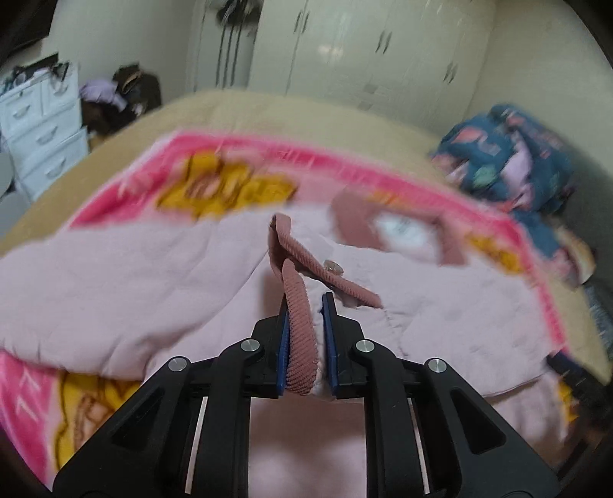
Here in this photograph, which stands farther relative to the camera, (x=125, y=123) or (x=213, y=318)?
(x=125, y=123)

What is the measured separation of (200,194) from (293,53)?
2177mm

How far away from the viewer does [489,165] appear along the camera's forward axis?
2.039 ft

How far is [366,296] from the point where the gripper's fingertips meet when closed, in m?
0.04

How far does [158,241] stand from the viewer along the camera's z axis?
228 mm

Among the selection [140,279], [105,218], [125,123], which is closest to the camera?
[140,279]

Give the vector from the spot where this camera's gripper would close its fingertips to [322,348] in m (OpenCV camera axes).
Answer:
(0.007, 0.007, -0.043)

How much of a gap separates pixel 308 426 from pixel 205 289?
0.16 m

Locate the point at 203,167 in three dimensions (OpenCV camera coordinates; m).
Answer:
(-0.182, -0.135, 0.375)

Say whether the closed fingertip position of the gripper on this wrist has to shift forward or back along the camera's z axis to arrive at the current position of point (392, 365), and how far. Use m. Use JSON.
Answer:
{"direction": "back", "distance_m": 0.066}

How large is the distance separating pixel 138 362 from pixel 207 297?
0.304ft

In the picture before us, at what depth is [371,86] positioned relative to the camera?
1.91 m

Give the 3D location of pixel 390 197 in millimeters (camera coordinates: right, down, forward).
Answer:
(181, -99, 478)

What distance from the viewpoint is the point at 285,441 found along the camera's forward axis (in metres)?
0.14

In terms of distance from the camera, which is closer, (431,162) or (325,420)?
(325,420)

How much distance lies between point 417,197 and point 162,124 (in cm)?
81.0

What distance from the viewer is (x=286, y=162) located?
478mm

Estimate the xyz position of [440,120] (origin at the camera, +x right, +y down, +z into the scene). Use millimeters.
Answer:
(1517, -1389, 2079)

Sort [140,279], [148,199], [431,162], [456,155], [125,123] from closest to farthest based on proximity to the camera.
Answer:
[140,279] → [148,199] → [456,155] → [431,162] → [125,123]

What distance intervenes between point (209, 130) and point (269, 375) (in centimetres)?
72.0

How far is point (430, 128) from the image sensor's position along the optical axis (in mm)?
2162

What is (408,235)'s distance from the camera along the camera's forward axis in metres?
0.36

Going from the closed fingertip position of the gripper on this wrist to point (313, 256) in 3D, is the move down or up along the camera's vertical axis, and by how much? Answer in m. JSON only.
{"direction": "up", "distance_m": 0.027}

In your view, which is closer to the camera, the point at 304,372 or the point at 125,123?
the point at 304,372

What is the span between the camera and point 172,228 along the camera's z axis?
24.8 centimetres

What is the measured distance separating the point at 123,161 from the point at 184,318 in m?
0.48

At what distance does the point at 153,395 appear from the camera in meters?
0.05
